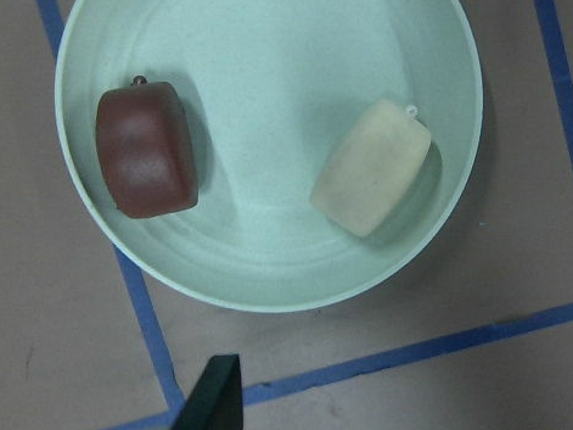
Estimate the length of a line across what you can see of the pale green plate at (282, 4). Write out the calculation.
Actual size ≈ 19.7 cm
Edges: (56, 97), (481, 97)
Size in pixels = 481 - 56 = 425 px
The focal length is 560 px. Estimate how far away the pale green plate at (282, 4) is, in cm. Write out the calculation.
Distance = focal length · actual size / size in pixels = 560 · 19.7 / 425 = 26.0 cm
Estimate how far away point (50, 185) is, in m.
0.291
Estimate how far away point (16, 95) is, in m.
0.285
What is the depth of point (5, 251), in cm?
29.4
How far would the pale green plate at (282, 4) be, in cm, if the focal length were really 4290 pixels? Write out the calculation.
Distance = focal length · actual size / size in pixels = 4290 · 19.7 / 425 = 198.9 cm
